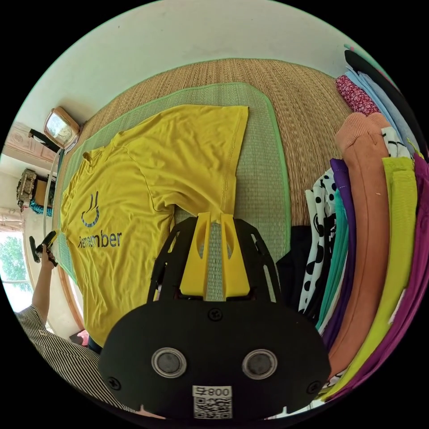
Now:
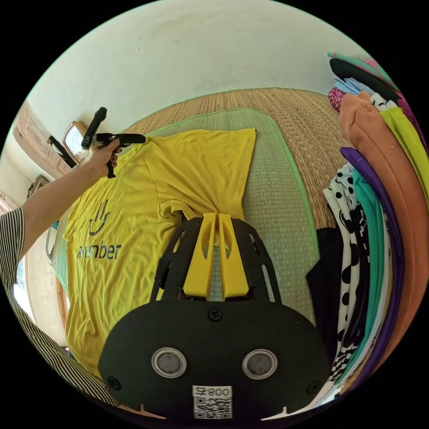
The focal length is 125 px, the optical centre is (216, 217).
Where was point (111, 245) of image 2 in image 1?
[112, 234]
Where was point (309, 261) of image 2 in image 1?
[280, 251]
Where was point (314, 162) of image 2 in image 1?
[304, 157]
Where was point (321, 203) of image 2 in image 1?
[302, 202]
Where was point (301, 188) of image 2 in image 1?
[285, 185]
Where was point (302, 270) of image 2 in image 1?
[273, 258]
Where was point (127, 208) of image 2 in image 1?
[121, 196]
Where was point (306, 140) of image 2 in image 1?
[301, 129]
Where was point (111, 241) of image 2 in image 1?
[111, 229]
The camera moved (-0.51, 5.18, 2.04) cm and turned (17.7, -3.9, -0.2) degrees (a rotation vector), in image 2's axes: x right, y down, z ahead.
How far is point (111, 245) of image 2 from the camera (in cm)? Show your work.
Same point in image 1: (112, 234)
Lens distortion: too large to triangulate
Depth ~ 21.6 cm
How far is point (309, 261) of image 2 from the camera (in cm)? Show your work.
Same point in image 1: (280, 251)
Lens distortion: too large to triangulate
Depth ~ 13.3 cm
